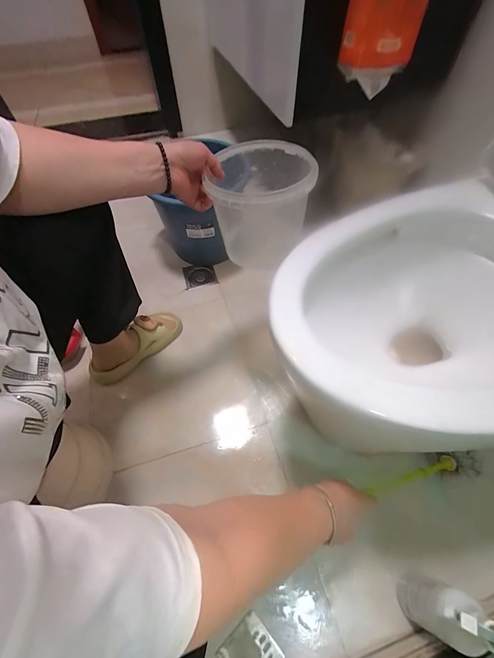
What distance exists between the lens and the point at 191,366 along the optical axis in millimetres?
766

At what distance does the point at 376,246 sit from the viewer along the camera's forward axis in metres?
0.521

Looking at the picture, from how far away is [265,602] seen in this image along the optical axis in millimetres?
498

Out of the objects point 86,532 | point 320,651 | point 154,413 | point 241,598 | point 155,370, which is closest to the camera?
point 86,532

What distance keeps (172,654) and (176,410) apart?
553 millimetres

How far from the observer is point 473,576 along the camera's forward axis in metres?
0.524

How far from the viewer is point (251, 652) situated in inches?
18.15

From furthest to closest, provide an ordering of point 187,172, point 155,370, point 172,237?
1. point 172,237
2. point 155,370
3. point 187,172

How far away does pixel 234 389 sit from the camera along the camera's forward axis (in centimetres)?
73.1

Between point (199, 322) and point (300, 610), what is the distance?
2.146ft

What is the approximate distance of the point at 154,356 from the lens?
2.540 feet

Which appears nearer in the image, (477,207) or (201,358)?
(477,207)

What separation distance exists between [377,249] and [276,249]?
192 mm

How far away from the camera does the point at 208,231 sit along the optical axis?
0.808 metres

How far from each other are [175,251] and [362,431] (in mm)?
779

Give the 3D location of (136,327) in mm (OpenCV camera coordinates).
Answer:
(-280, -4, 722)

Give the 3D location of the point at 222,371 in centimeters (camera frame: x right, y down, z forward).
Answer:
(-6.6, 11.4, 75.6)

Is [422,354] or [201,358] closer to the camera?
[422,354]

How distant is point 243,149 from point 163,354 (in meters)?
0.527

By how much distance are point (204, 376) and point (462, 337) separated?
0.563m

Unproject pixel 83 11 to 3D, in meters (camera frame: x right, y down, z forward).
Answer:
(-1.004, -1.957, 1.749)

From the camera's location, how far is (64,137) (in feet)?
1.165

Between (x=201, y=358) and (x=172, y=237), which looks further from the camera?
(x=172, y=237)
